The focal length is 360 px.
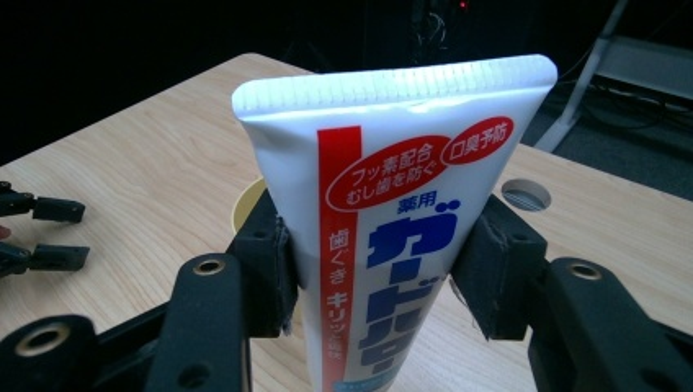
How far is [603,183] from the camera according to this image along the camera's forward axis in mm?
382

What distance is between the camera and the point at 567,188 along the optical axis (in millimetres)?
380

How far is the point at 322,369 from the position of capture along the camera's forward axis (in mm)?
116

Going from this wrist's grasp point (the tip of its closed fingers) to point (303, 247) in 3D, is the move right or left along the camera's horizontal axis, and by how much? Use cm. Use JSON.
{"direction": "left", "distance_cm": 1.8}

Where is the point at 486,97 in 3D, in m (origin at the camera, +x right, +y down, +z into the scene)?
(0.024, -0.017, 0.060)

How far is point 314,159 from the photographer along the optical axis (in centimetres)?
6.1

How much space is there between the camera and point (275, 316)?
0.257 feet

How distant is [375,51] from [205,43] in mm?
641

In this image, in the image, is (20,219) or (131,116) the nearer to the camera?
(20,219)

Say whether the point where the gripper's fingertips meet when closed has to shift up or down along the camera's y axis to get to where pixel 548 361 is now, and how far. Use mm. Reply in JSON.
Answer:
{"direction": "down", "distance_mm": 26}

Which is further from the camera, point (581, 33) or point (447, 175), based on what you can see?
point (581, 33)

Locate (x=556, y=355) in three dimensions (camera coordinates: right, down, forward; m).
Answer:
(0.040, 0.030, 0.067)

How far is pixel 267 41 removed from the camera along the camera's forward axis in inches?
56.32

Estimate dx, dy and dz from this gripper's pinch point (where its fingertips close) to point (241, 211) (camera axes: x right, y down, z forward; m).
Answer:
(-0.081, 0.004, 0.133)

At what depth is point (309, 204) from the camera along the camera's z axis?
2.68 inches

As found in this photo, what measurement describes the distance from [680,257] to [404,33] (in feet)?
4.645

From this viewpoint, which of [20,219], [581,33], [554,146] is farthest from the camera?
[581,33]

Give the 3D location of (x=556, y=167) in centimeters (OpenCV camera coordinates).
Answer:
(24.1, -3.2, 40.4)

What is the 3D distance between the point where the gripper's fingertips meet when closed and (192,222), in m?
0.310

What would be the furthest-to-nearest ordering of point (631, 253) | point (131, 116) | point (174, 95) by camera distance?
point (174, 95) → point (131, 116) → point (631, 253)

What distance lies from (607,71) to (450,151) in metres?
1.670

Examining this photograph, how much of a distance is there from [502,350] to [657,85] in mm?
1497

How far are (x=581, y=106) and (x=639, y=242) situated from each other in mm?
1467

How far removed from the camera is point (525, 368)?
0.254m

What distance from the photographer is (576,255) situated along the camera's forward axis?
1.050 feet

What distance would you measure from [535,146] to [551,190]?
3.946 ft

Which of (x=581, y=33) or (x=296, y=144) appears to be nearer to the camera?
(x=296, y=144)
